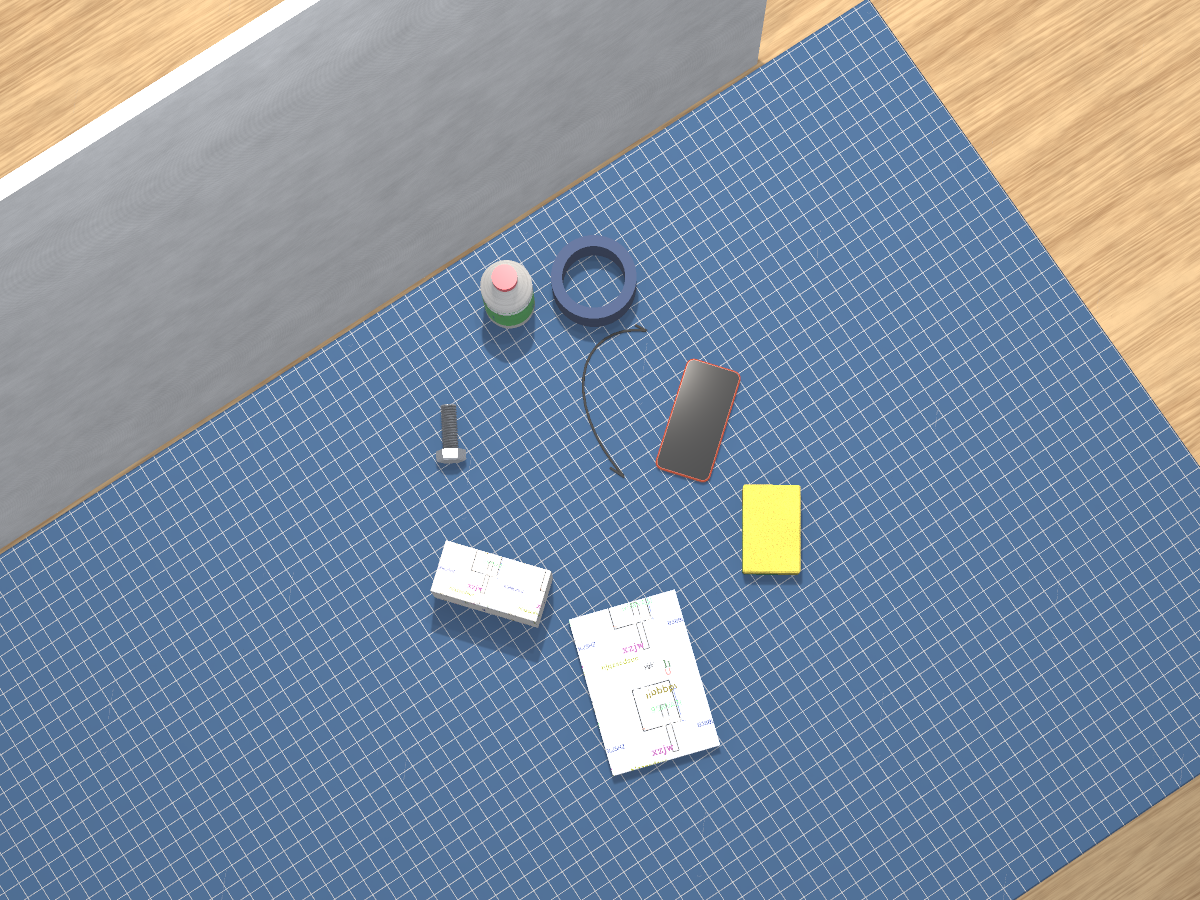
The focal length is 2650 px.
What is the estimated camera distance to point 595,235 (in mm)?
3192

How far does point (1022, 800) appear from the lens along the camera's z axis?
3.123 m

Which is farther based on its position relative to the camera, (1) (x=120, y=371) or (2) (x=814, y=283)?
(1) (x=120, y=371)

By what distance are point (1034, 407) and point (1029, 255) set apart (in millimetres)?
188

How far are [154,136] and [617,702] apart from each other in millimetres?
858

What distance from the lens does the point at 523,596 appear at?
3096 millimetres

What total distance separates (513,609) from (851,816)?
468mm

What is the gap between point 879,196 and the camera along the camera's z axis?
3.246 meters

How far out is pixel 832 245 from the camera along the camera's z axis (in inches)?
127.41

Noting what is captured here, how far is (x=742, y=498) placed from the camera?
124.96 inches

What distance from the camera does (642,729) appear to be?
312.6cm

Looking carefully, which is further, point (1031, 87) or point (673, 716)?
point (1031, 87)

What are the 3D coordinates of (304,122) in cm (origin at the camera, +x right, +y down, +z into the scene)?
(-34.4, -38.1, 308.4)

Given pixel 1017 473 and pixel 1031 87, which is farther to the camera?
pixel 1031 87

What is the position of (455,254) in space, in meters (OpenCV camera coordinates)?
(-0.220, -0.297, 4.035)

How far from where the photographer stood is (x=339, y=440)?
320.3 cm

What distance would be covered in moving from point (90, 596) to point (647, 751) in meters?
0.692

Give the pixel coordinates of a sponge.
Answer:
[771, 529]
